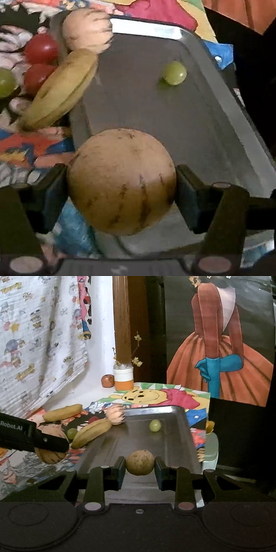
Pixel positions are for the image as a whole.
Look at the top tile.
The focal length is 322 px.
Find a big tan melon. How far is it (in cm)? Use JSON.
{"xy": [121, 181], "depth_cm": 12.5}
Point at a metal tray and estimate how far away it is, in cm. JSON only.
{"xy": [203, 105], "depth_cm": 35.3}
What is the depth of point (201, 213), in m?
0.106
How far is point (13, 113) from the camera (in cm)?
25.0
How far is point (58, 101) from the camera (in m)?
0.235
